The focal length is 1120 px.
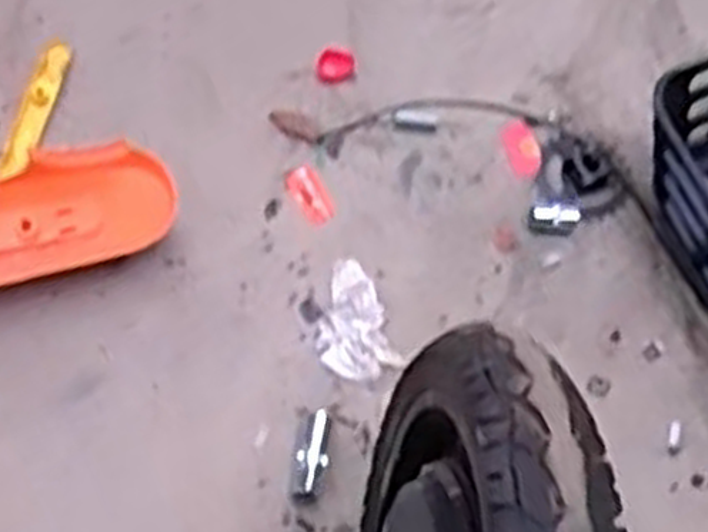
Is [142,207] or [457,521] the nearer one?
[457,521]

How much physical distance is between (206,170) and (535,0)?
370mm

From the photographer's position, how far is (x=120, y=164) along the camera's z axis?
91.3 cm

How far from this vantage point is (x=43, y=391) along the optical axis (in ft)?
2.837

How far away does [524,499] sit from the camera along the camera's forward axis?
51.5 cm

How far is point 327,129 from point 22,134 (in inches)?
10.54

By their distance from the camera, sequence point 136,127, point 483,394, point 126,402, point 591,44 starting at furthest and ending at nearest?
point 591,44 → point 136,127 → point 126,402 → point 483,394

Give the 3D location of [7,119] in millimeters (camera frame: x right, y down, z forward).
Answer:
(-300, -128, 947)

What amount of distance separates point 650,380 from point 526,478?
0.482 metres

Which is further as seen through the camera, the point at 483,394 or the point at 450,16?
the point at 450,16

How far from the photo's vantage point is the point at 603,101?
1073mm

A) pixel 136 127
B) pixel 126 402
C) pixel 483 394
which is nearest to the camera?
pixel 483 394

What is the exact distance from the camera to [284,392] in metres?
0.909

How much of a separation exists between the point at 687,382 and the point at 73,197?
53.6 cm

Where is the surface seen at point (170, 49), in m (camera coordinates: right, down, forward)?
(-0.165, -0.194, 1.001)

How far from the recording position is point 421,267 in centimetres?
97.9

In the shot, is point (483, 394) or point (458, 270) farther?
point (458, 270)

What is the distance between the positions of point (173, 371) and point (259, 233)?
14.3cm

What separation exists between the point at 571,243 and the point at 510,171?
0.274 feet

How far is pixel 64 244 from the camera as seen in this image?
0.910 m

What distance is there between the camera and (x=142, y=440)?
2.867 feet

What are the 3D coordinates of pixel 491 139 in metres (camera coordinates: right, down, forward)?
(0.120, -0.113, 1.040)

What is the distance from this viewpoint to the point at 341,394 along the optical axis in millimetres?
915
